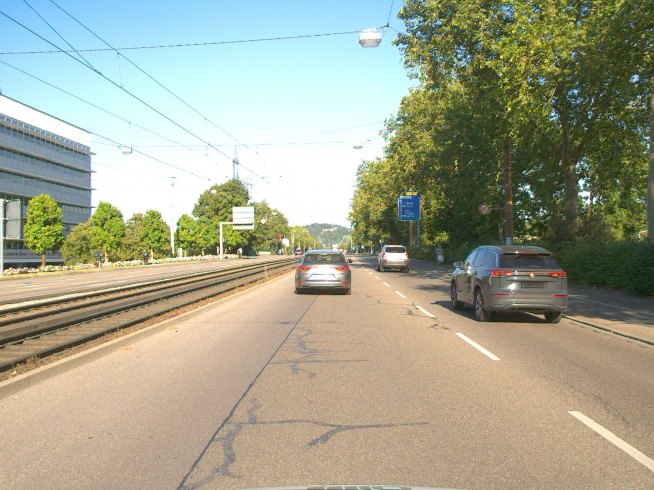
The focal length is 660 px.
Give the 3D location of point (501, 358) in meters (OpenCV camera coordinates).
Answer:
(2.51, 1.56, 9.49)

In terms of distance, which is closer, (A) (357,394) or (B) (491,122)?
(A) (357,394)

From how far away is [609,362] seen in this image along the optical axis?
9360mm

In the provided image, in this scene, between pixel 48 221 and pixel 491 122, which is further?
pixel 48 221

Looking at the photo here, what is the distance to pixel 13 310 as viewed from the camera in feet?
60.6

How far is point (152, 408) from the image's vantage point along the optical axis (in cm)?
625

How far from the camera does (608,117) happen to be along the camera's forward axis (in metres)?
26.7

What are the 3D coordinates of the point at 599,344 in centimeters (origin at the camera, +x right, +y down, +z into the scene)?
(467, 163, 1134)

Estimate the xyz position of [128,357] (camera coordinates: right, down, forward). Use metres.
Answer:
(-2.70, 1.46, 8.97)

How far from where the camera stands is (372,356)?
941cm

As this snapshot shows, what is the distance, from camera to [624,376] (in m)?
8.40

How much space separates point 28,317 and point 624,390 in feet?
45.3

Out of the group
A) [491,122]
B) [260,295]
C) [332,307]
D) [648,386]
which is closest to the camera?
[648,386]

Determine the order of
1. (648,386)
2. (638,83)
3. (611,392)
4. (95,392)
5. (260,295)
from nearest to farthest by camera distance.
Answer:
(95,392) < (611,392) < (648,386) < (260,295) < (638,83)

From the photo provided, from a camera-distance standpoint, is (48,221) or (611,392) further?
(48,221)

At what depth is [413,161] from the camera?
5381cm

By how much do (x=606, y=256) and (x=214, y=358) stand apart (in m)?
19.1

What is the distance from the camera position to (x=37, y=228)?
6192 cm

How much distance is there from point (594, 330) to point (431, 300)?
7277 millimetres

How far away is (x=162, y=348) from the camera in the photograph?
989 centimetres

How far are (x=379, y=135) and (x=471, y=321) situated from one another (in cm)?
4114

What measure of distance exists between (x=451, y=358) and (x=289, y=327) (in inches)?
164

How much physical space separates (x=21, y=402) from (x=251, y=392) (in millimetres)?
2210
